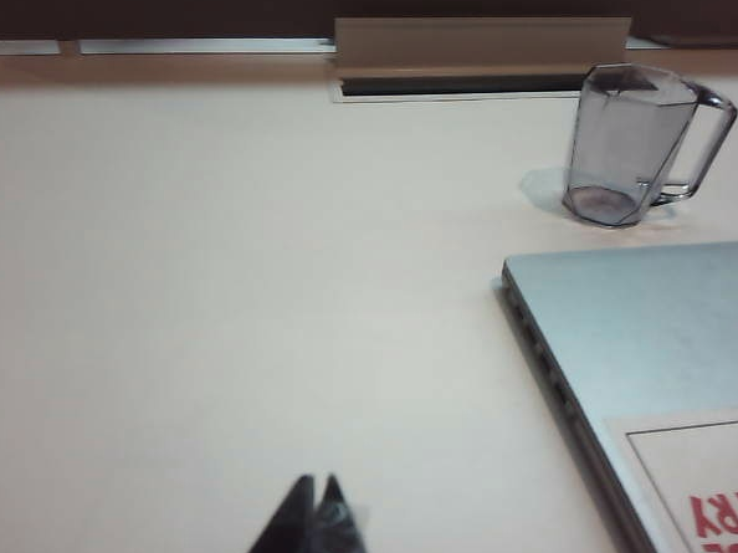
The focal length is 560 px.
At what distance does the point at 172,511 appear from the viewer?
25.2cm

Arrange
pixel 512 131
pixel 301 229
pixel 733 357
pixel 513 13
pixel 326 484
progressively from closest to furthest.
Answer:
pixel 326 484
pixel 733 357
pixel 301 229
pixel 512 131
pixel 513 13

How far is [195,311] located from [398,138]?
0.285m

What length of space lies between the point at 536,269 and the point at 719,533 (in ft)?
0.571

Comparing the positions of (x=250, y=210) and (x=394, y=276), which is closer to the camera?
(x=394, y=276)

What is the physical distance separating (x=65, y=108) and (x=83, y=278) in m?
0.289

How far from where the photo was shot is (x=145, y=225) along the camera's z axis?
420 millimetres

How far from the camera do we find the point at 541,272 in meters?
0.358

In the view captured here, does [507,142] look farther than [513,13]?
No

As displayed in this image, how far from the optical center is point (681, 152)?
543 millimetres

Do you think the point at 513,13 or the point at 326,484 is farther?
the point at 513,13

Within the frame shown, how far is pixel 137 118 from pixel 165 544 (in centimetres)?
44.0

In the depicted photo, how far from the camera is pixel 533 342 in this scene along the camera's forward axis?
1.081ft

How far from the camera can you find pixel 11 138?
0.519 metres

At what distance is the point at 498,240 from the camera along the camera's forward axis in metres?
0.422

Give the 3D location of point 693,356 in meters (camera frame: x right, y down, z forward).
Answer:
(0.177, 0.043, 0.309)

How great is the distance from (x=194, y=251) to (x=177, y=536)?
0.204 metres

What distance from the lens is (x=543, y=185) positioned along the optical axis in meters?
0.486

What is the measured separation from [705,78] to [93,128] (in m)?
0.710

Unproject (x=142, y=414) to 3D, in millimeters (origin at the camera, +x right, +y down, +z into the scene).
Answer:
(-116, 70, 291)

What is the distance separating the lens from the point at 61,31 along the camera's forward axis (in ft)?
2.247

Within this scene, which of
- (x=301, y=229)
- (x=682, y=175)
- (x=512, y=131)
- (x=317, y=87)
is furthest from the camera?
(x=317, y=87)

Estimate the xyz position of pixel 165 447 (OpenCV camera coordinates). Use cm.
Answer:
(-9.8, 8.3, 27.6)
